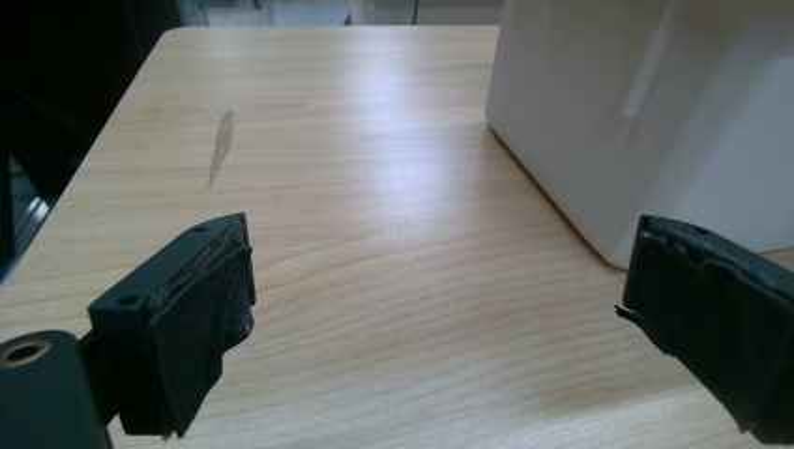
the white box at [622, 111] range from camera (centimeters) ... 15.5
